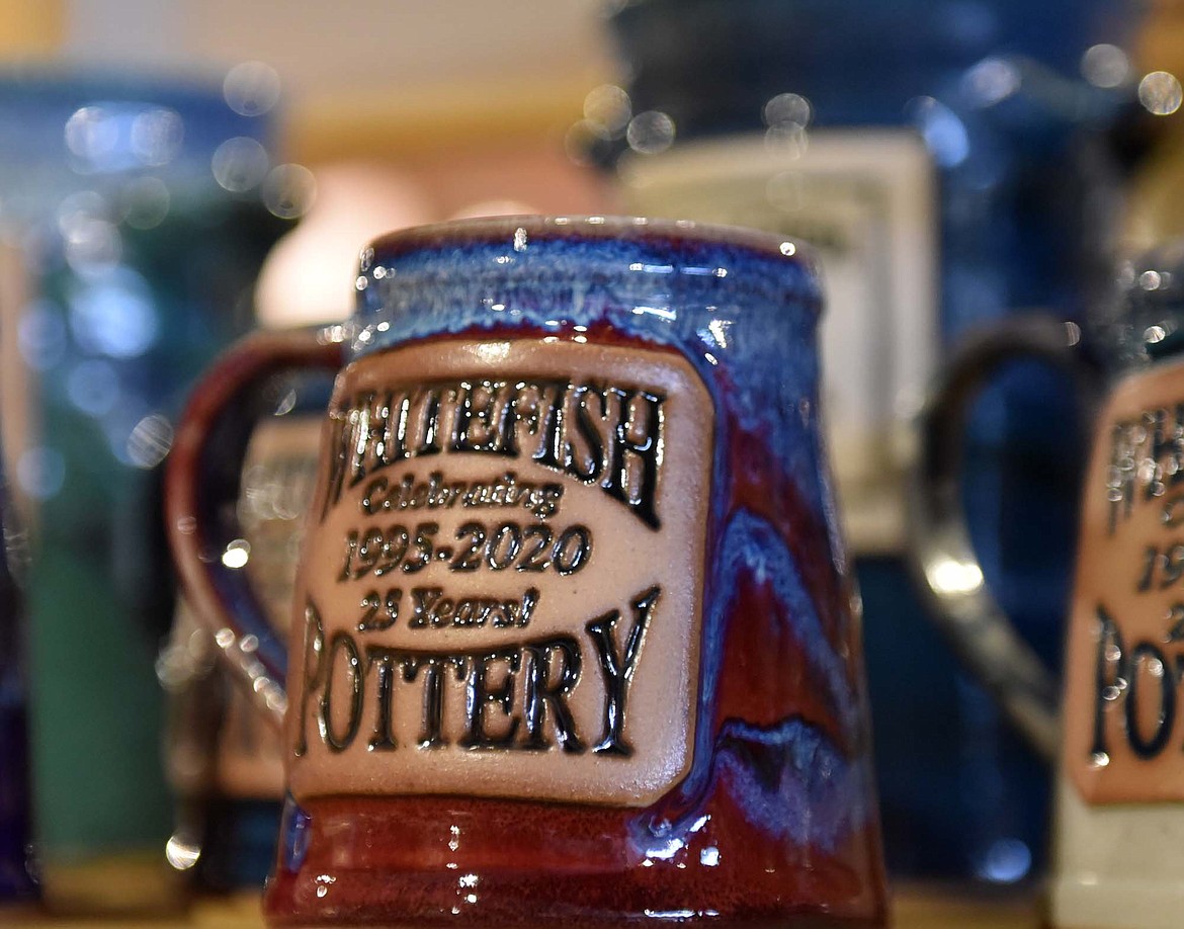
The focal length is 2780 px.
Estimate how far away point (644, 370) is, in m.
0.464
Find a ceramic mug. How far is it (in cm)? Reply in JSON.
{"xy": [552, 589], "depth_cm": 45.3}
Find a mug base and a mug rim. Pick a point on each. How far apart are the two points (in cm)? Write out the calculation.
Mug base: pixel (553, 872), depth ≈ 44.2 cm
Mug rim: pixel (589, 232), depth ≈ 46.7 cm
Difference across the image ≈ 10.4 cm
Depth difference = 46.7 - 44.2 = 2.5 cm
Straight-line distance = √(difference across the image² + depth difference²) = √(10.4² + 2.5²) = 10.7 cm
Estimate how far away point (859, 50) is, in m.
0.615
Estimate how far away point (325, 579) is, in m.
0.475
